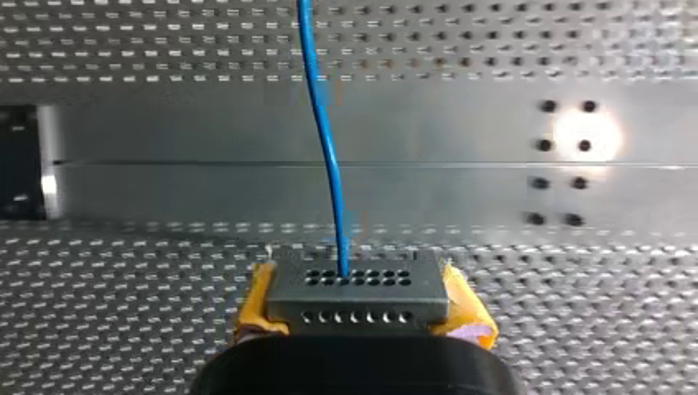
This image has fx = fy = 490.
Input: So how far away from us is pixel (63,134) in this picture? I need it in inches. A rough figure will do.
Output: ~17 inches
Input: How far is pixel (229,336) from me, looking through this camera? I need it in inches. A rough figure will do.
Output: ~18 inches
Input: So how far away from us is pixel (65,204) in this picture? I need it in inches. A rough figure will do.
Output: ~17 inches
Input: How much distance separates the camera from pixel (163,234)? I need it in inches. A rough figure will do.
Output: ~17 inches
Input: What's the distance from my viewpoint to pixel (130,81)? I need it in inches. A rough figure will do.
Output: ~16 inches
